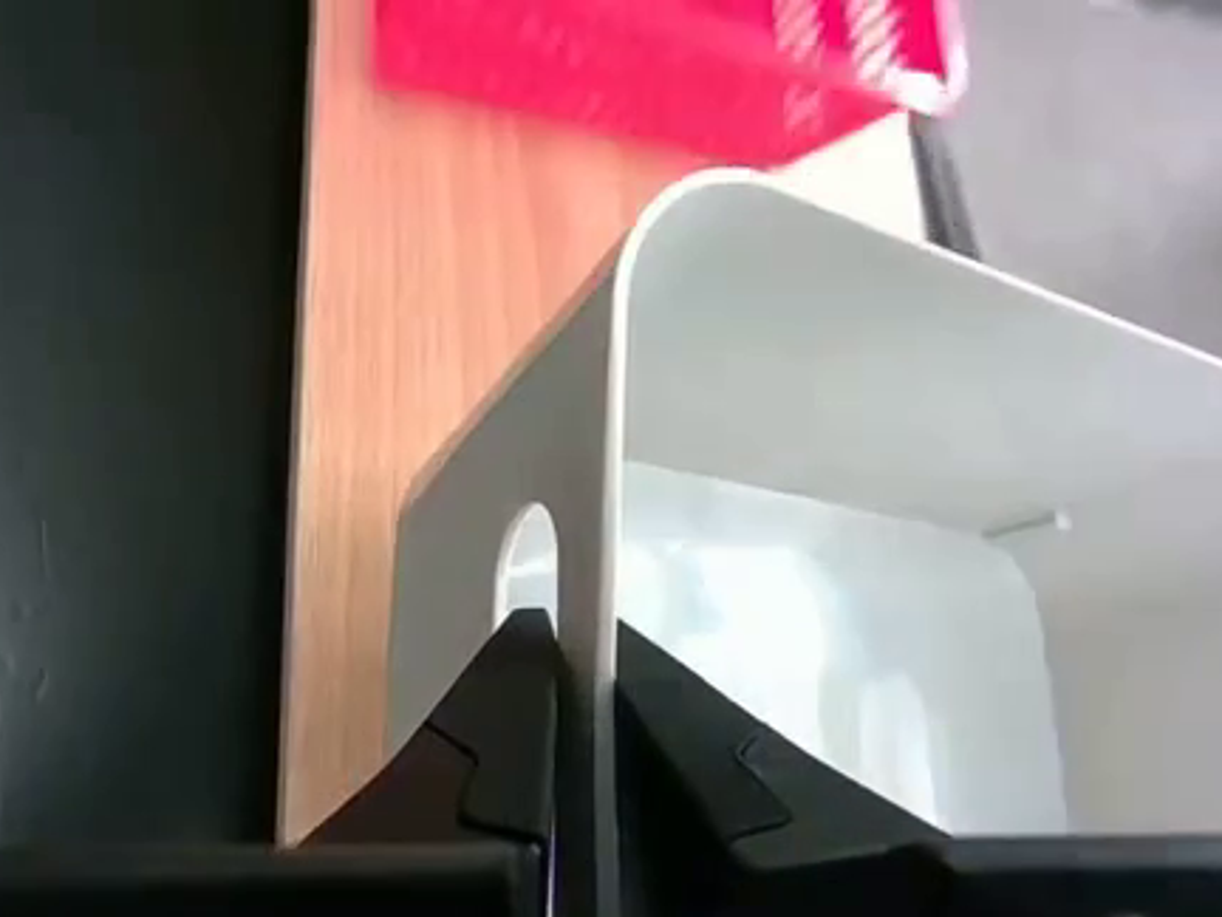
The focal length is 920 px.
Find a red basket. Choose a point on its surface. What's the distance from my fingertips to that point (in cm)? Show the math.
Where the fingertips would meet: pixel (582, 664), depth ≈ 10.9 cm
Red basket: pixel (742, 80), depth ≈ 25.0 cm
Ahead = object depth - fingertip depth = 25.0 - 10.9 = 14.1 cm
Right of the fingertips ≈ 5.7 cm
Down from the fingertips ≈ -13.5 cm
Distance = √(ahead² + right² + down²) = √(14.1² + 5.7² + (-13.5)²) = 20.3 cm
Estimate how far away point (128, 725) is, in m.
0.23
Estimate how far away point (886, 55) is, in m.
0.27
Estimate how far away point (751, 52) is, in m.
0.24
